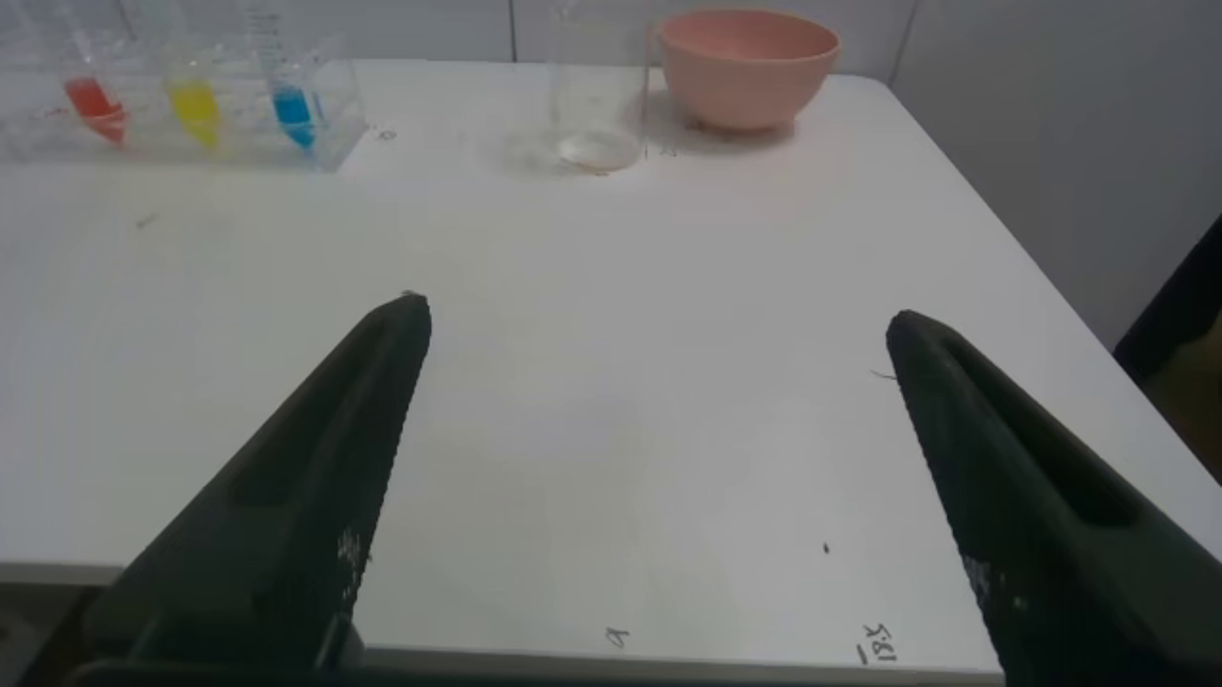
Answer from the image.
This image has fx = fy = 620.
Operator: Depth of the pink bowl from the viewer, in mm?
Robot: 457
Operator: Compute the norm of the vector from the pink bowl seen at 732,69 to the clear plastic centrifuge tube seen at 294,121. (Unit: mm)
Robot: 321
